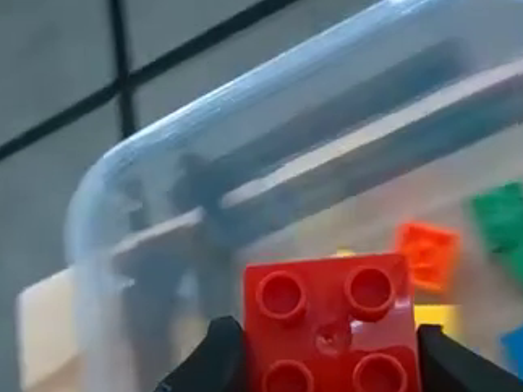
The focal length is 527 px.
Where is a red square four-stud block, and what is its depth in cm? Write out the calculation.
Location: (331, 347)
Edge pixels: (246, 349), (414, 339)
Span in pixels = √((414 - 246)² + (349 - 339)²) = 168 px
Physical span ≈ 3.0 cm
Distance = focal length · physical span / span in pixels = 527 · 3.0 / 168 = 9.4 cm
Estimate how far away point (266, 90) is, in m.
0.194
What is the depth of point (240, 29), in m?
1.534
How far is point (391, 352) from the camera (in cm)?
9.1
